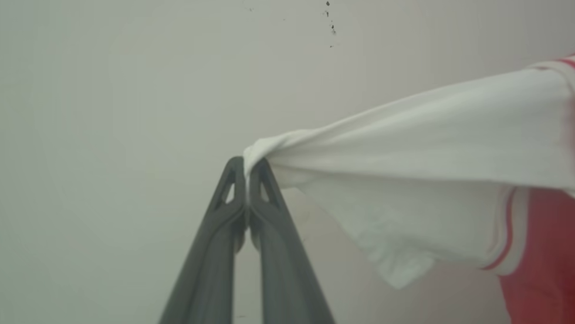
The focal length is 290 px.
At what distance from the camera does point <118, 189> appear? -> 374 mm.
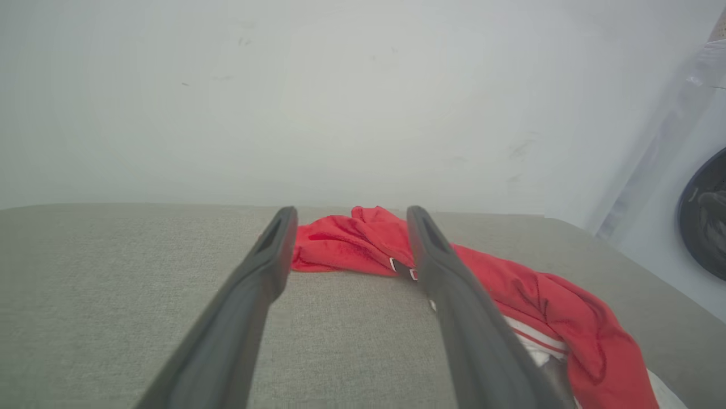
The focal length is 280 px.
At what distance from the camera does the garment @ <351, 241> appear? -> 343 mm.
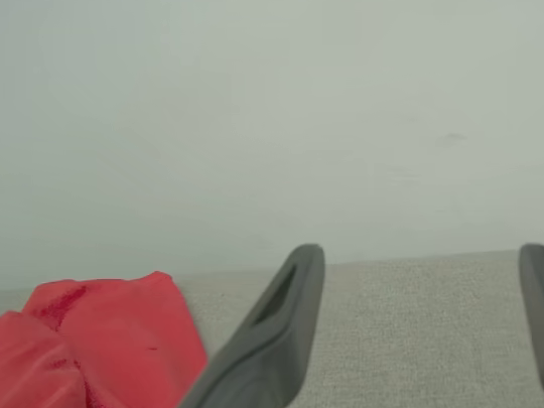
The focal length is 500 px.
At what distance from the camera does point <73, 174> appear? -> 719 mm.
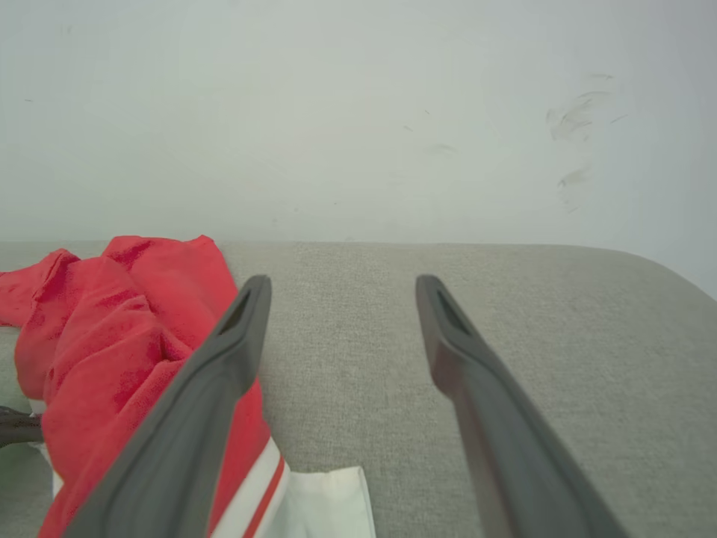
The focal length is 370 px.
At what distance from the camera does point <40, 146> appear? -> 568 mm.
